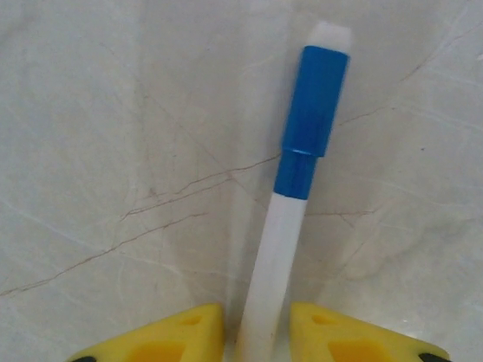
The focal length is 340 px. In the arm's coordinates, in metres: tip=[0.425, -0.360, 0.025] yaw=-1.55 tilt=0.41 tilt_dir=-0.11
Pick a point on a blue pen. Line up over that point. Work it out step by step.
Blue pen: pixel (269, 269)
Spot straight below the gripper: (256, 320)
Error right in the image ≈ 0.003 m
Error up in the image ≈ 0.016 m
Image right, in the arm's axes = (cos(yaw), sin(yaw)) = (cos(-1.55), sin(-1.55)) = (0.021, -1.000)
Image up, in the arm's axes = (-sin(yaw), cos(yaw)) = (1.000, 0.021)
Move = error right × image right + error up × image up = 0.003 × (0.021, -1.000) + 0.016 × (1.000, 0.021) = (0.016, -0.003) m
Goal = tip + move = (0.425, -0.360) + (0.016, -0.003) = (0.441, -0.363) m
Distance to move = √(0.016² + (-0.003)²) = 0.016 m
Lined up to begin with (within 0.02 m)? 0.016 < 0.02, so yes
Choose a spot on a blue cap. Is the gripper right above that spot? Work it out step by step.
Blue cap: pixel (315, 104)
Spot straight below the gripper: (256, 320)
Error right in the image ≈ 0.013 m
Error up in the image ≈ 0.056 m
Image right, in the arm's axes = (cos(yaw), sin(yaw)) = (cos(-1.55), sin(-1.55)) = (0.021, -1.000)
Image up, in the arm's axes = (-sin(yaw), cos(yaw)) = (1.000, 0.021)
Move = error right × image right + error up × image up = 0.013 × (0.021, -1.000) + 0.056 × (1.000, 0.021) = (0.056, -0.012) m
Goal = tip + move = (0.425, -0.360) + (0.056, -0.012) = (0.481, -0.372) m
Distance to move = √(0.056² + (-0.012)²) = 0.057 m
Lined up (within 0.02 m)? 0.057 ≥ 0.02, so no
